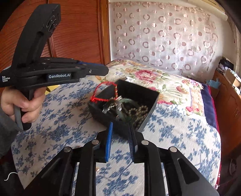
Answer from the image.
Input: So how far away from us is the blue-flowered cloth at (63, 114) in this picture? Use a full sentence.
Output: The blue-flowered cloth at (63, 114) sits 24.8 cm from the camera.
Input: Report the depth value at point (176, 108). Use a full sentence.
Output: Seen from the camera, point (176, 108) lies at a depth of 49.8 cm.
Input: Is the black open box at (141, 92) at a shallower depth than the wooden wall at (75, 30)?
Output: yes
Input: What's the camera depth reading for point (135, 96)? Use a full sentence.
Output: Seen from the camera, point (135, 96) lies at a depth of 25.8 cm.
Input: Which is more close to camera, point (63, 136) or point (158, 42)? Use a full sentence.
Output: Of point (63, 136) and point (158, 42), nearest the camera position is point (63, 136).
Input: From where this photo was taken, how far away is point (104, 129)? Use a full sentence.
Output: From where the picture was taken, point (104, 129) is about 21.3 cm away.
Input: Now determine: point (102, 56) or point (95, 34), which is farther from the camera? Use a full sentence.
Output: Out of point (102, 56) and point (95, 34), the one further from the camera is point (102, 56).
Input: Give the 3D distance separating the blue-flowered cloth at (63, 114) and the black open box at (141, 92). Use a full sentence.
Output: In the real scene, the blue-flowered cloth at (63, 114) and the black open box at (141, 92) are separated by 24.3 cm, point to point.
